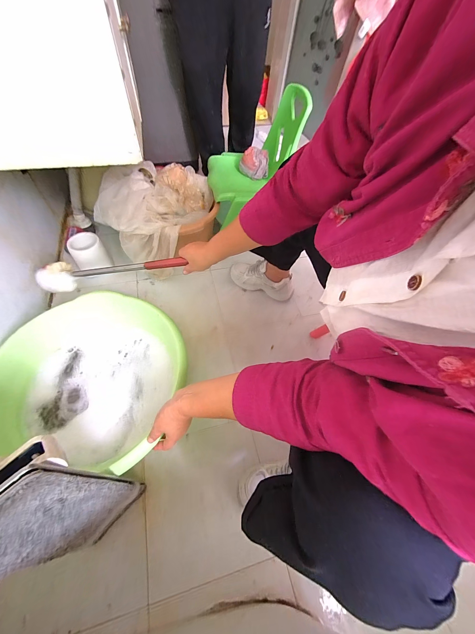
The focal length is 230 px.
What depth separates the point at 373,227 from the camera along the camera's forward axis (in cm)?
22.2

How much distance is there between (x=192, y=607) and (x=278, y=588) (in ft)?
0.601

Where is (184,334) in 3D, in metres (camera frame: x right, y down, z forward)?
(-0.188, 0.062, 0.829)

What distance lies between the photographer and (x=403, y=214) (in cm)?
19.3

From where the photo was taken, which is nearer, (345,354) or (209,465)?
(345,354)

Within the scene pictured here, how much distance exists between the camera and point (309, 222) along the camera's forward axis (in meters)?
0.390

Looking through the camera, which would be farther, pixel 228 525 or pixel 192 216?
pixel 192 216

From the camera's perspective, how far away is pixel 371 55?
0.193m

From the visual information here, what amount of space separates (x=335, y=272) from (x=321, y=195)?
0.351 ft

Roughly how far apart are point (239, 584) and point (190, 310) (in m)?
0.733

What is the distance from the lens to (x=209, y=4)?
773 millimetres

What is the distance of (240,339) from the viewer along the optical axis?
2.750 feet

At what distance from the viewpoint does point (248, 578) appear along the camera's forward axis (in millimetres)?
518

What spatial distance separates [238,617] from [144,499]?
291 mm

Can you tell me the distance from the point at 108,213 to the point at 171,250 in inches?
9.38

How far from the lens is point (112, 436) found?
567mm

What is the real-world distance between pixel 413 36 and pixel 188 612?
2.900 feet

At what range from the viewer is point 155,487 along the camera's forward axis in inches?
23.01

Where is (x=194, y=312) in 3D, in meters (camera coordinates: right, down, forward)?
(-0.162, -0.019, 0.876)

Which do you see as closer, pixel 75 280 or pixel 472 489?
pixel 472 489

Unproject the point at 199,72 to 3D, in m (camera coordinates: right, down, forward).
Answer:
(-0.156, -0.997, 0.957)

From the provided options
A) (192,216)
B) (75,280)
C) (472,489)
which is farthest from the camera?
(192,216)

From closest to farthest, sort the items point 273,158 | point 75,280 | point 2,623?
1. point 2,623
2. point 75,280
3. point 273,158
